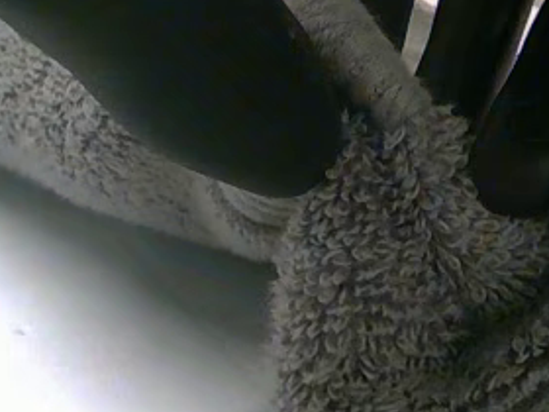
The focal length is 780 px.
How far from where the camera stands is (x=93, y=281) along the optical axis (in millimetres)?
222

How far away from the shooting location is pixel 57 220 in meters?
0.241

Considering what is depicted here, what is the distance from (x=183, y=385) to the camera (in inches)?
7.81

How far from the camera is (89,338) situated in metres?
0.205

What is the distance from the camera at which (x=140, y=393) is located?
0.636ft

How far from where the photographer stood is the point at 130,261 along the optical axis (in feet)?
0.758

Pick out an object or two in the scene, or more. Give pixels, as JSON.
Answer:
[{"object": "towel", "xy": [434, 340]}]
